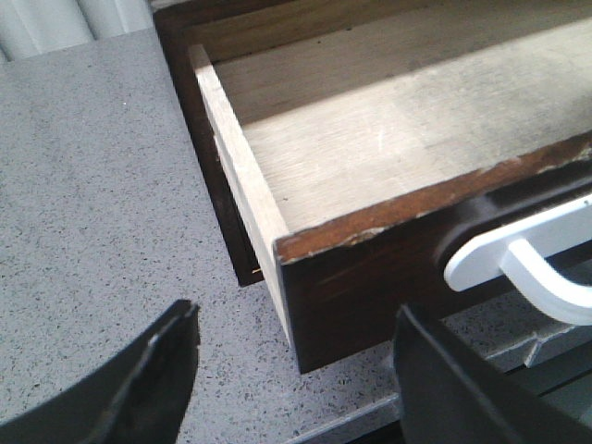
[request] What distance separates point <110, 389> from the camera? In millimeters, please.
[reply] Close to 73 mm.
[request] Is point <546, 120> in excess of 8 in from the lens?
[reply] Yep
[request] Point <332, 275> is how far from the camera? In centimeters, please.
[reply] It's 13.3 cm away.
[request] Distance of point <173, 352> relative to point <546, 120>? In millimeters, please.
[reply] Approximately 259 mm.
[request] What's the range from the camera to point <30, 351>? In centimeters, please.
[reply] It's about 32.4 cm away.
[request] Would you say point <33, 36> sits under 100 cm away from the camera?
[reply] Yep
